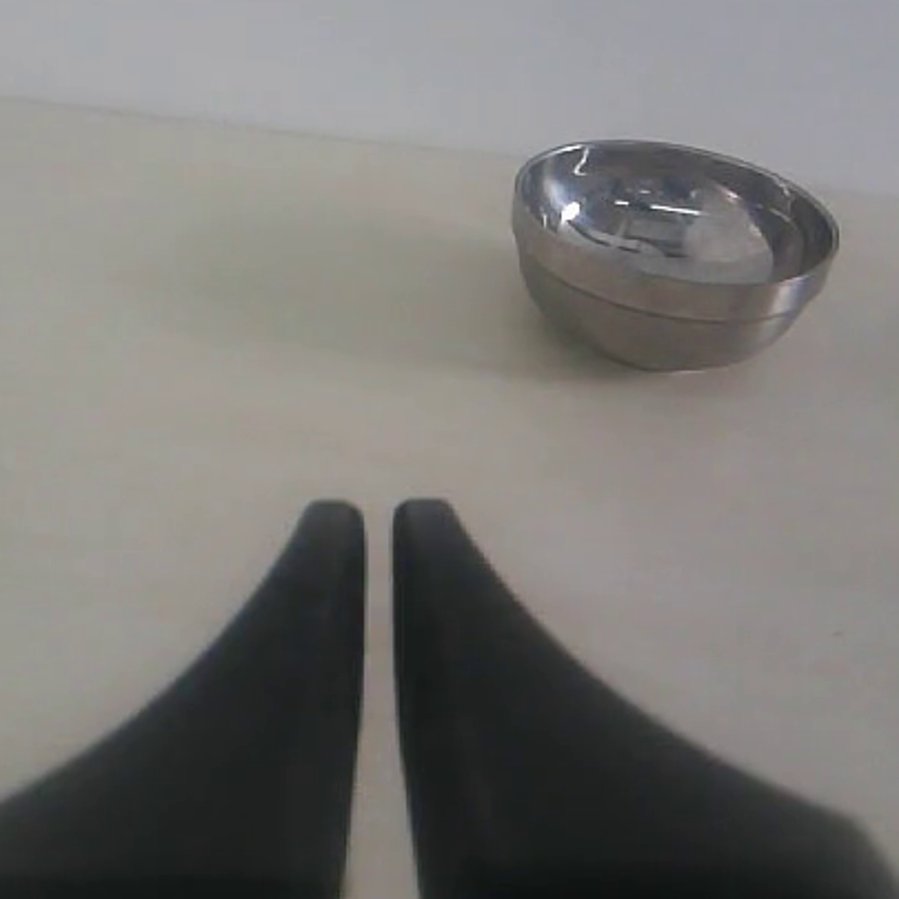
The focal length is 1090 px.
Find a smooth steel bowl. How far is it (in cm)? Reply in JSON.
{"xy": [678, 254], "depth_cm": 50.5}
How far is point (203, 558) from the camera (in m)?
0.370
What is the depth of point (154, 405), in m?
0.438
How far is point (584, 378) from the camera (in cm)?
48.7
